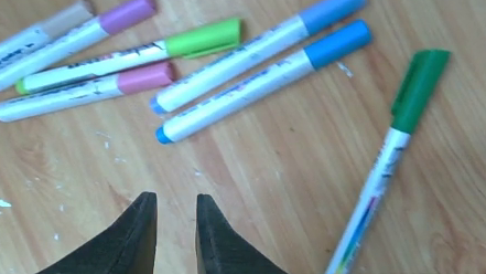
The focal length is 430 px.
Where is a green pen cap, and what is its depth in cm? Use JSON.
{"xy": [213, 38], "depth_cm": 22.5}
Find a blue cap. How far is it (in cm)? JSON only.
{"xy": [347, 1], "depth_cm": 20.6}
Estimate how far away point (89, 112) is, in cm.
26.2
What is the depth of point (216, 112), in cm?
23.1
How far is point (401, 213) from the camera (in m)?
0.225
